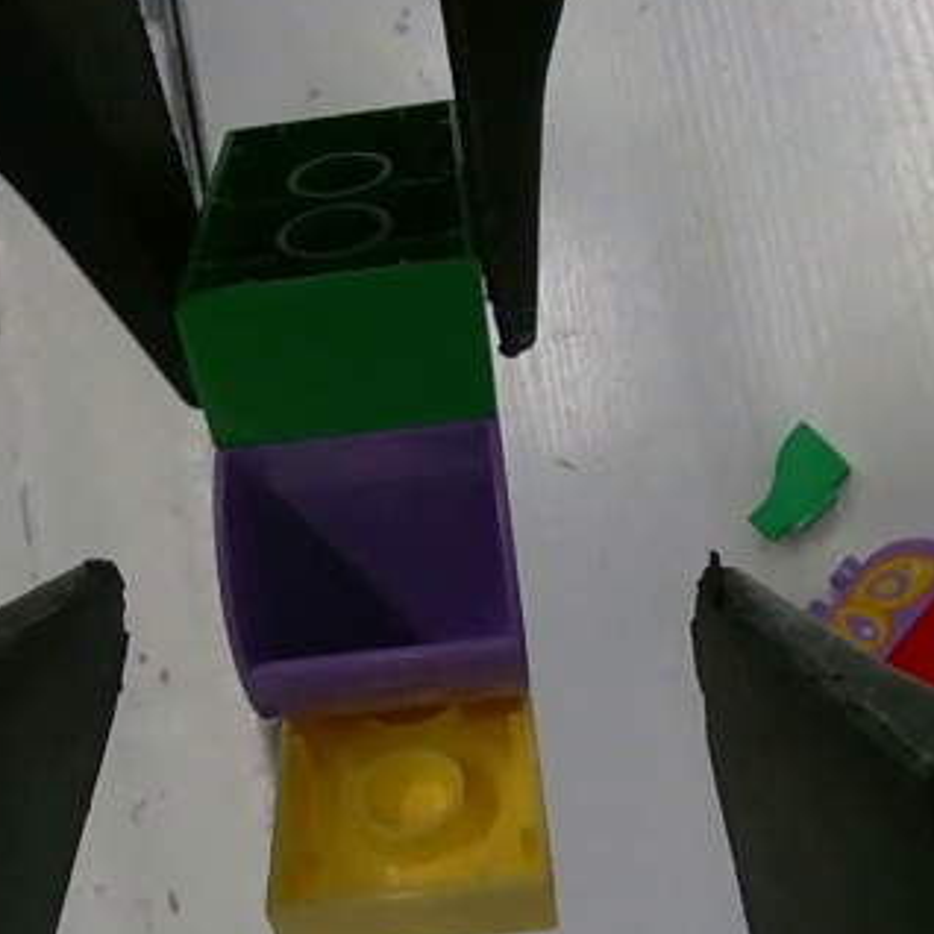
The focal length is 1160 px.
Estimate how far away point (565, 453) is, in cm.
37.1
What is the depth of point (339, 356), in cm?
12.2
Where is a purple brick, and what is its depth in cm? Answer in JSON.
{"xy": [368, 547], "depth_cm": 12.9}
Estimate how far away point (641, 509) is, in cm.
36.2
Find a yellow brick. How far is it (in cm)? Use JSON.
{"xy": [412, 817], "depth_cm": 13.3}
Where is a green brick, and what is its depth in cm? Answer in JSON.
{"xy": [336, 318], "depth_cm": 11.9}
